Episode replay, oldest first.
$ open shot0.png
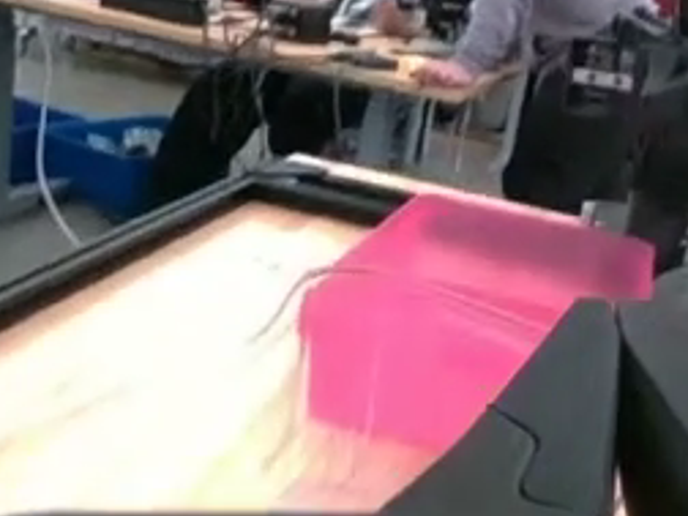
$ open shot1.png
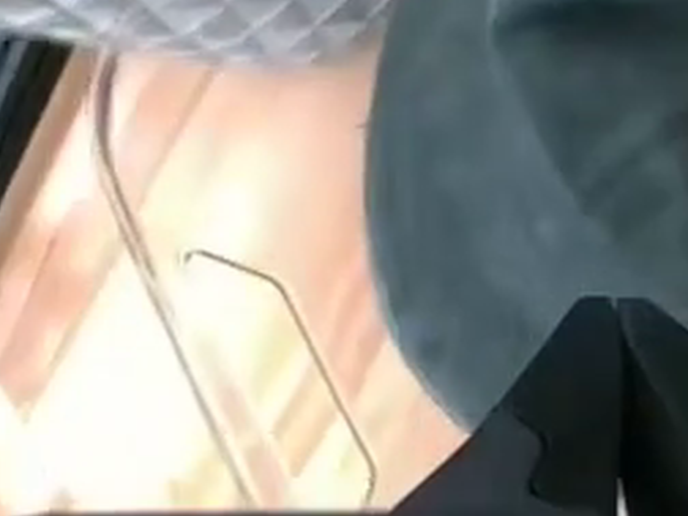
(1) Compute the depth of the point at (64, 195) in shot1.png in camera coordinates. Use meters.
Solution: 0.373 meters
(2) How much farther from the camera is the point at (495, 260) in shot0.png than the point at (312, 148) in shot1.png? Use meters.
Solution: 0.385 meters
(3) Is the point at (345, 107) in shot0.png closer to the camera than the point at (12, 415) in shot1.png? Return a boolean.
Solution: false
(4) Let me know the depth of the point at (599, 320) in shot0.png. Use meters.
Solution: 0.095 meters
